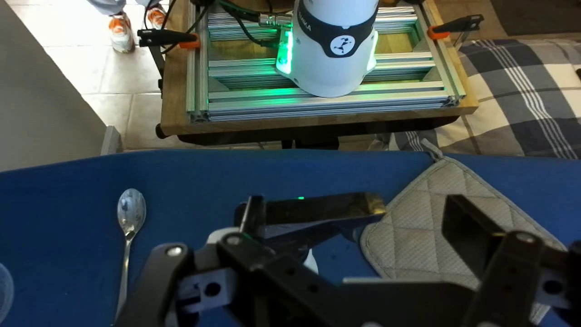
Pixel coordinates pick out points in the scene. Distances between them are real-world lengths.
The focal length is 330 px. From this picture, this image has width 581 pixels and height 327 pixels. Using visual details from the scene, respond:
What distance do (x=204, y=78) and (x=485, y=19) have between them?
7.080 feet

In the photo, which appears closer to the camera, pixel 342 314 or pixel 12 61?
pixel 342 314

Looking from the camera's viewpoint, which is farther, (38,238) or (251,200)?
(38,238)

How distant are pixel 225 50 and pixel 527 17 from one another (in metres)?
2.28

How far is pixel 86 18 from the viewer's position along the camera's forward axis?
1.79 m

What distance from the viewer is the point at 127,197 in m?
0.40

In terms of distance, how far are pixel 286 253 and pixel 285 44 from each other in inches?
22.16

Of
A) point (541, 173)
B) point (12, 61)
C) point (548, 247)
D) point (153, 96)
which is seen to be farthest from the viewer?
point (153, 96)

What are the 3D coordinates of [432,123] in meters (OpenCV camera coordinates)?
(0.302, -0.092, 0.719)

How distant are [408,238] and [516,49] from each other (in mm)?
754

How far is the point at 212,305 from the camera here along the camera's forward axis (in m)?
0.12

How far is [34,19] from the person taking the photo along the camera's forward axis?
5.794 feet

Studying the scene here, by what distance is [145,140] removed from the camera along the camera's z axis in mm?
1470

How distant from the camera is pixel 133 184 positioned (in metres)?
0.43

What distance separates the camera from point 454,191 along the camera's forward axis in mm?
460

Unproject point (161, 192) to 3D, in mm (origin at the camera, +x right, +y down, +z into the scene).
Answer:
(-170, 35, 433)

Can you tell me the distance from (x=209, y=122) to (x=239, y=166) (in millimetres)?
183

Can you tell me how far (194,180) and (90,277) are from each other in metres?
0.16

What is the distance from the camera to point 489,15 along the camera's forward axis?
6.923 ft

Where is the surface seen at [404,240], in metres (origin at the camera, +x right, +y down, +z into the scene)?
(0.141, 0.094, 0.421)

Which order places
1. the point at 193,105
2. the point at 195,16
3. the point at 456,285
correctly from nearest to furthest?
the point at 456,285, the point at 193,105, the point at 195,16

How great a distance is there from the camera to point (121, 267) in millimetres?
386

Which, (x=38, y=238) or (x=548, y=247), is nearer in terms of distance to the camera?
(x=548, y=247)
